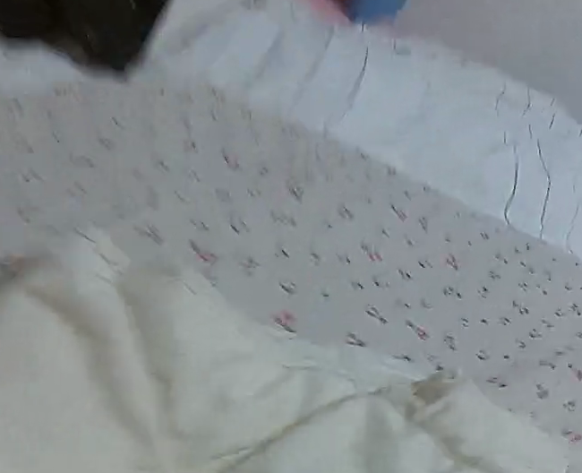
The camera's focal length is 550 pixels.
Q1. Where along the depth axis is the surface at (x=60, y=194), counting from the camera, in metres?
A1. Looks like 0.304 m.

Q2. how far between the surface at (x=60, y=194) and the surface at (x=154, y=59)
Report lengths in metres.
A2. Approximately 0.291 m.

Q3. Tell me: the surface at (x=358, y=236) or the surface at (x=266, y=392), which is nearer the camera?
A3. That would be the surface at (x=266, y=392).

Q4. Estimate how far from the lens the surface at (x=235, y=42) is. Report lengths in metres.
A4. 0.621 m from the camera.

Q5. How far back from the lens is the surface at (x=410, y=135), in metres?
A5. Its depth is about 0.628 m.

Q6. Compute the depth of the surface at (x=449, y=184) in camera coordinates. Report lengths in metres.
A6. That's 0.597 m.

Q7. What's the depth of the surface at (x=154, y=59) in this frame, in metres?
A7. It's about 0.547 m away.

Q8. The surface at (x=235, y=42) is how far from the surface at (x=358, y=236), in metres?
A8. It comes to 0.329 m.

